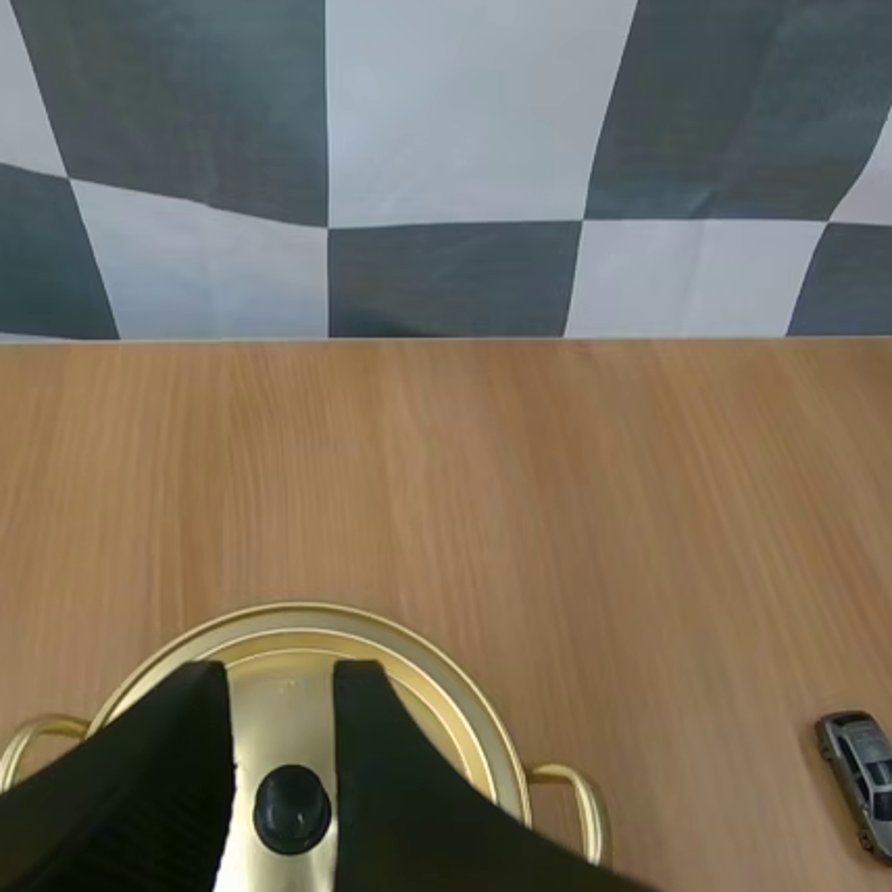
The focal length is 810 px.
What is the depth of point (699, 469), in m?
0.484
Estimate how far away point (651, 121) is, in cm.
45.6
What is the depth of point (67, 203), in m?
0.502
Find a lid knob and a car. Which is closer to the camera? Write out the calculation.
Lid knob: at (290, 807), depth ≈ 28.7 cm
Car: at (876, 786), depth ≈ 36.1 cm
Depths: 28.7 < 36.1
Closer: lid knob
